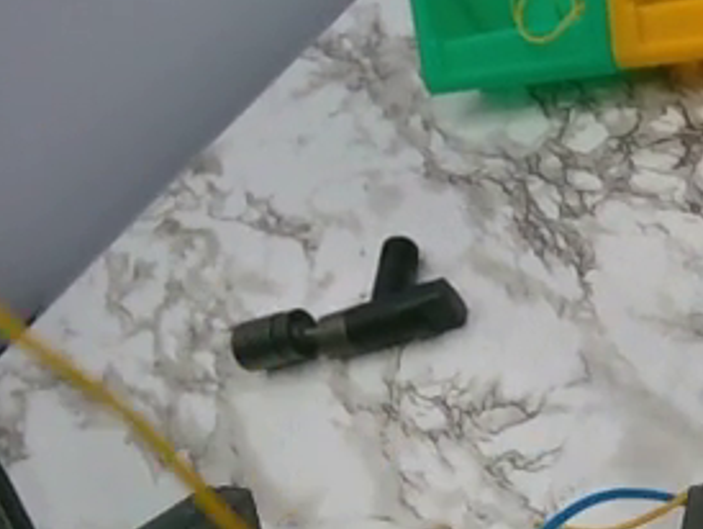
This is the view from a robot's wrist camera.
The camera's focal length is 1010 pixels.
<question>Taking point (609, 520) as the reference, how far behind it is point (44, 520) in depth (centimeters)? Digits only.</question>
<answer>20.9</answer>
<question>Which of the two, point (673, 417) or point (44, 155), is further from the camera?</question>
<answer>point (44, 155)</answer>
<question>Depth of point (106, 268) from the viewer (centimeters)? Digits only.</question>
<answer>72.6</answer>
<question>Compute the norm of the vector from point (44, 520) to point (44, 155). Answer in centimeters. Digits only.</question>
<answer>28.4</answer>
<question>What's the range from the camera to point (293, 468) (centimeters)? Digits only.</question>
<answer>50.0</answer>
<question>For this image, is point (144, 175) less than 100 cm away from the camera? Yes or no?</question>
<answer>yes</answer>
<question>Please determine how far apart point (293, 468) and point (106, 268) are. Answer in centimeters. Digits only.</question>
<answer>28.1</answer>
